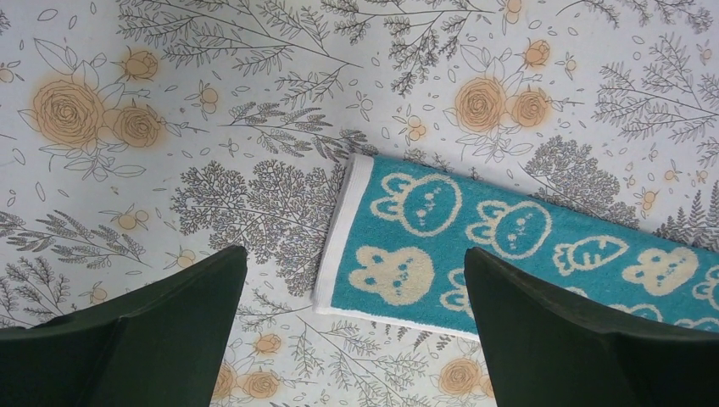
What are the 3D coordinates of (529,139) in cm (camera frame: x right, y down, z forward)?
(13.1, -5.3, 28.3)

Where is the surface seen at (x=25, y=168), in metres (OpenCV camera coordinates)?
(-0.221, -0.025, 0.237)

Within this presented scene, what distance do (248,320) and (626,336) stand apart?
271mm

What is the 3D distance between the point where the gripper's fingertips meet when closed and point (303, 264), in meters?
0.14

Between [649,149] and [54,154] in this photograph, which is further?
[649,149]

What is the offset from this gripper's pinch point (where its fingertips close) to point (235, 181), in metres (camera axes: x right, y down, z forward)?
(-0.087, -0.038, 0.110)

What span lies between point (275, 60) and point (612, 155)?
0.905 feet

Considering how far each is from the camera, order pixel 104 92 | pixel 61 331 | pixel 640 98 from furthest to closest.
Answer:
1. pixel 640 98
2. pixel 104 92
3. pixel 61 331

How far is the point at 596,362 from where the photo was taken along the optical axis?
0.07 meters

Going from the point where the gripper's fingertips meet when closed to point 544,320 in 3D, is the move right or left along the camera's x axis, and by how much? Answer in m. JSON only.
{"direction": "right", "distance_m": 0.046}

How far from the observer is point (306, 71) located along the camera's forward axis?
0.813 feet

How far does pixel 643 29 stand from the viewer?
0.903ft

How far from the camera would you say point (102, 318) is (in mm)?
77

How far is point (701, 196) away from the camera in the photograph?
320 mm

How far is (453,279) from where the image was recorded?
0.30 meters

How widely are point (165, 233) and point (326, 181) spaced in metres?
0.12

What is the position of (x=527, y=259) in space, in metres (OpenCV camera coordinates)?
(0.138, 0.043, 0.301)

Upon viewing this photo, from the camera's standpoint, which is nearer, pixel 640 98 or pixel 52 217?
pixel 52 217

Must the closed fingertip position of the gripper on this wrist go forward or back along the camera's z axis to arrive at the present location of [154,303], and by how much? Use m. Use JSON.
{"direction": "back", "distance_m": 0.063}

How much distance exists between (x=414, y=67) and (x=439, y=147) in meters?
0.06

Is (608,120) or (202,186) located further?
(608,120)

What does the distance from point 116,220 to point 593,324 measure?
28.4 centimetres

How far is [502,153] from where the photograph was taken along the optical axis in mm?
283

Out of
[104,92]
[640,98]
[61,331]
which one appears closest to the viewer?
[61,331]

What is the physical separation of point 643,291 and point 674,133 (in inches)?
5.55

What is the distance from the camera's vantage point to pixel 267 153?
0.845 ft

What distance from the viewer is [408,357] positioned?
0.32 m
